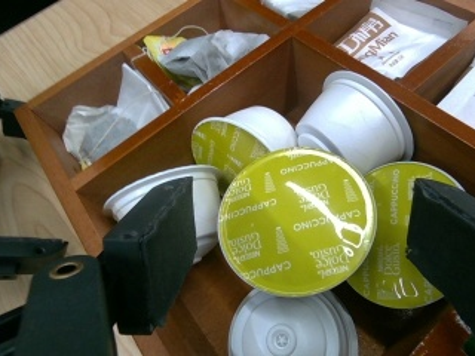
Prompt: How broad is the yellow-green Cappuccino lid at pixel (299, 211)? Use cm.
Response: 5.2 cm

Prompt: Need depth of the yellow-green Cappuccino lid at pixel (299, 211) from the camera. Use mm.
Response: 106 mm

